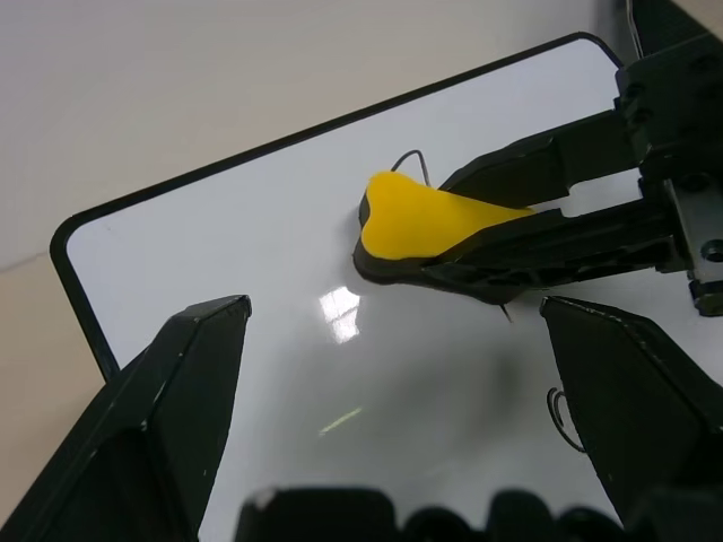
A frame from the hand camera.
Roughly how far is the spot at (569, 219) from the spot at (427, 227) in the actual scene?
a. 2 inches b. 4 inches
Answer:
a
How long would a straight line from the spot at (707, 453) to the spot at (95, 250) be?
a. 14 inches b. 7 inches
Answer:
b
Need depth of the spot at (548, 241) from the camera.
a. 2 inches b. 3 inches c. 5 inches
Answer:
c
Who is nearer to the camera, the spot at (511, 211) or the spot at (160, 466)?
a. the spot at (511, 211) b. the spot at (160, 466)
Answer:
b
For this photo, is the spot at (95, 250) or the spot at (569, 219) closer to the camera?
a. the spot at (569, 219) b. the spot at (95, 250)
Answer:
a
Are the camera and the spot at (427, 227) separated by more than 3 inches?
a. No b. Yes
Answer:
b
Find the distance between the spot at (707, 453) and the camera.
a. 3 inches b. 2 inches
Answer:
b
